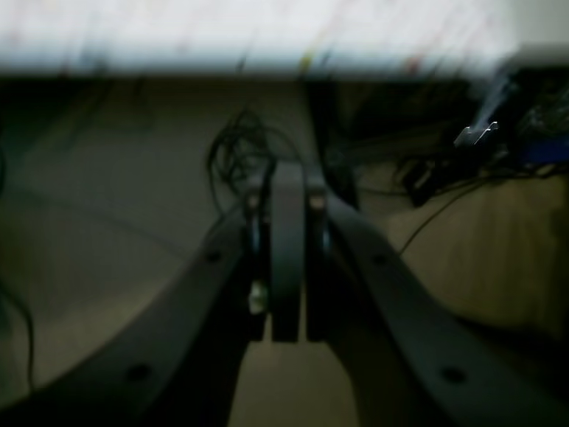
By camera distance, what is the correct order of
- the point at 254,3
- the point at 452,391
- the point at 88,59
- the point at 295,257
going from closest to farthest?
1. the point at 452,391
2. the point at 295,257
3. the point at 88,59
4. the point at 254,3

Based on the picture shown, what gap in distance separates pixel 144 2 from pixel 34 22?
46 mm

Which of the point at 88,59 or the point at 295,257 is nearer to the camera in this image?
the point at 295,257

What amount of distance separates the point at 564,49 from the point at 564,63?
17 millimetres

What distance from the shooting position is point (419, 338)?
0.205ft

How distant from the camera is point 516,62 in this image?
1.107 feet

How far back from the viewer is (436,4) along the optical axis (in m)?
0.29

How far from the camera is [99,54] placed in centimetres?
17.4

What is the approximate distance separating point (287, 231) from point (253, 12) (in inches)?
6.41

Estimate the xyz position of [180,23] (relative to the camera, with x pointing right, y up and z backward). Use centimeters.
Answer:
(-4.8, 8.8, -19.3)

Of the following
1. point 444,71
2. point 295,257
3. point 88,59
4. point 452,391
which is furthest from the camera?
point 444,71

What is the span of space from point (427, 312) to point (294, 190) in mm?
43

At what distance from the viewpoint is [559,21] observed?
1.227 feet

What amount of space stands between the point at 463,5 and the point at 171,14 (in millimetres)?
226

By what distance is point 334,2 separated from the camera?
0.24 meters

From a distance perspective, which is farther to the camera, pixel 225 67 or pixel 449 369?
pixel 225 67

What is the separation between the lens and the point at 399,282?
0.08m

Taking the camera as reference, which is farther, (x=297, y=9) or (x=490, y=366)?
(x=297, y=9)

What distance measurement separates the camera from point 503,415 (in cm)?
5.0

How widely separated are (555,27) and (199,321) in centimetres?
44.4

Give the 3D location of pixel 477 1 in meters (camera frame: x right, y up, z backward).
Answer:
(0.148, 0.162, -0.312)

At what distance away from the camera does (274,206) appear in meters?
0.09

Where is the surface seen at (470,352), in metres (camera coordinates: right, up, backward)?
(0.029, -0.021, -0.060)
